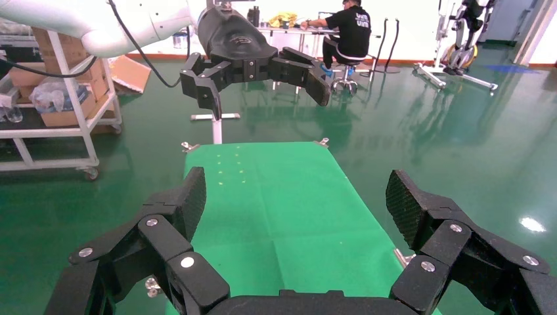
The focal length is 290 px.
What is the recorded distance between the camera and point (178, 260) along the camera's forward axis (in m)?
0.083

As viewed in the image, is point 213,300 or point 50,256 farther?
point 50,256

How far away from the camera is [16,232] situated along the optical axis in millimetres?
1429

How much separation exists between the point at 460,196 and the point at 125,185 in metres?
2.151

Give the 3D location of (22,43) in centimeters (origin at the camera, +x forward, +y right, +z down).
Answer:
(176.3, -160.0, -72.7)

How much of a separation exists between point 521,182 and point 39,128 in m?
3.095

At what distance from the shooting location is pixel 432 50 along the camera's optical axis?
397.6cm

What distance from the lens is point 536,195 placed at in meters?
1.897

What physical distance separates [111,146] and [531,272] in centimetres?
244.1

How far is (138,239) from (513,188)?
248.4 cm

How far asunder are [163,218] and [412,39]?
4517 millimetres

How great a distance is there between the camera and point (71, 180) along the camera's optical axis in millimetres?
1784

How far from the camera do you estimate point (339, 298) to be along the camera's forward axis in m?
0.070

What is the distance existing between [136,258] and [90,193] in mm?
1926

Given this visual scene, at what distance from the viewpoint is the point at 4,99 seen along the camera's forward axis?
59.21 inches

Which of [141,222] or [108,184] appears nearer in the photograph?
[141,222]

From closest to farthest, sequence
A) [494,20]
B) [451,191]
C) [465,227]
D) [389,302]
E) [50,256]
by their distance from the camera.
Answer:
[389,302] → [465,227] → [50,256] → [451,191] → [494,20]

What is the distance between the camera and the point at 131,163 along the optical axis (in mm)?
1944

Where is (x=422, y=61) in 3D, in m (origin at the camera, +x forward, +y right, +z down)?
(4.038, 2.008, -1.412)

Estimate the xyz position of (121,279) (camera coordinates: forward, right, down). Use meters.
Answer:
(0.094, -0.053, 0.039)

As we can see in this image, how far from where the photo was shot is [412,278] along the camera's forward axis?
0.078m

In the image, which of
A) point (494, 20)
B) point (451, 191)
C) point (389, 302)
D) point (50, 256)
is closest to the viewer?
point (389, 302)

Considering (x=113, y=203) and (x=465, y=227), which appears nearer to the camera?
(x=465, y=227)
